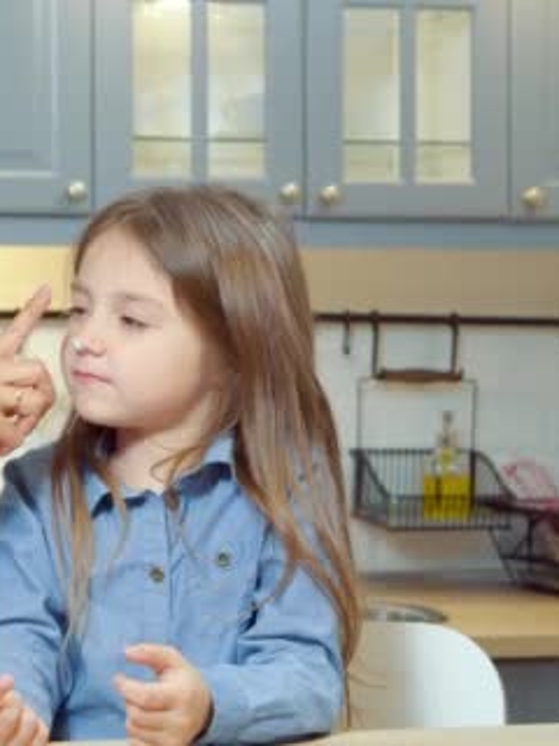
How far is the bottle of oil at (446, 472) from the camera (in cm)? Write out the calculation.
Edge pixels: (446, 410), (446, 521)
Actual size ≈ 19.9 cm
Size in the image = 521 - 410 = 111 px
Focal length ≈ 1930 px
Depth = focal length * actual size / size in the image = 1930 * 19.9 / 111 = 346.0 cm
